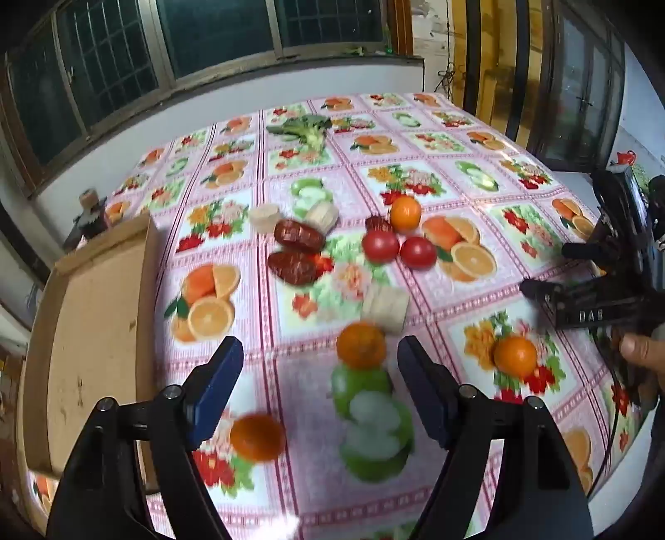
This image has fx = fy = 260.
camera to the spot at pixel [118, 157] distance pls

104.5 centimetres

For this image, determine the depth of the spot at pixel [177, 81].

94.5 centimetres

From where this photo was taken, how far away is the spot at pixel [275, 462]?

12.7 centimetres

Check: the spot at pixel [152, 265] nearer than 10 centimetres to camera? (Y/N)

N

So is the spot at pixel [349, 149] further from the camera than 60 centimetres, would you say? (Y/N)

N

